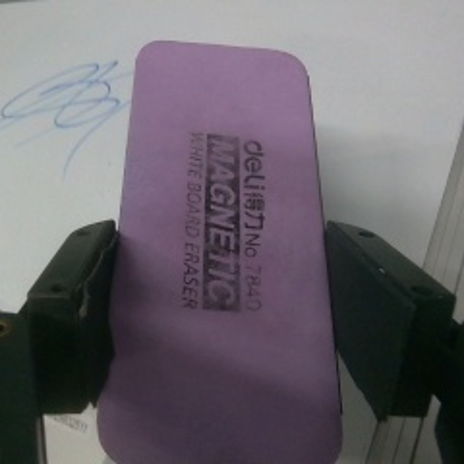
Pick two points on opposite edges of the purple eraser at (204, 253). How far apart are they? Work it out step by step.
Physical span ~ 4.5 cm
Edge pixels: (118, 253), (323, 253)
Span in pixels = 323 - 118 = 205 px
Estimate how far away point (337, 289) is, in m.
0.089
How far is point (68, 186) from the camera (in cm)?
23.0
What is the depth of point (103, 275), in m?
0.083
